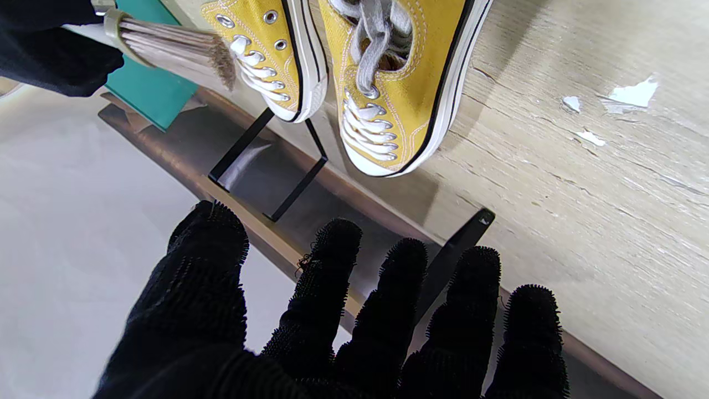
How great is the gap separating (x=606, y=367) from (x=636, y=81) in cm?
47.7

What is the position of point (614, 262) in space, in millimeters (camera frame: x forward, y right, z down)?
(228, 204, 39)

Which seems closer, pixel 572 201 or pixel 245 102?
pixel 572 201

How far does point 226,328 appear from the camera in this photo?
0.068m

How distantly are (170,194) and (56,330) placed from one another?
334 millimetres

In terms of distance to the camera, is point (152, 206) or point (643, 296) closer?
point (643, 296)

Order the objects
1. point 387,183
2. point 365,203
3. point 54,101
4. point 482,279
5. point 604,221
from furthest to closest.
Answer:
point 54,101 > point 365,203 > point 387,183 > point 604,221 > point 482,279

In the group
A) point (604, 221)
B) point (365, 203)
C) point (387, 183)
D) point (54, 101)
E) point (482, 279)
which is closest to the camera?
point (482, 279)

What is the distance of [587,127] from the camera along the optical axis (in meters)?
0.150

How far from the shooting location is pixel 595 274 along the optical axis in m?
0.262

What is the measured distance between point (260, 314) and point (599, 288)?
1.656 feet

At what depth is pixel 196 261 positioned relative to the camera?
2.88 inches

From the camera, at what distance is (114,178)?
2.233 feet

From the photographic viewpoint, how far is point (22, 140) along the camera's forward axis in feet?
2.332

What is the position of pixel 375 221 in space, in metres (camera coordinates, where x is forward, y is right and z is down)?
(0.578, 0.055, 0.019)

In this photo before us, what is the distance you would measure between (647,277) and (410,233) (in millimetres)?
350

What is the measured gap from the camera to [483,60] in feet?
0.517

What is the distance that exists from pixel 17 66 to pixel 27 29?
0.112ft

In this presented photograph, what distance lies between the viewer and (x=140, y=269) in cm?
61.3

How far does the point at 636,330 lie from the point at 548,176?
0.758ft

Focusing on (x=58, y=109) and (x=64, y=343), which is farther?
(x=58, y=109)

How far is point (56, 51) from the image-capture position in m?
0.223

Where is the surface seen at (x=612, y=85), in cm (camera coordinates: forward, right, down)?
(12.5, 11.1, -5.3)
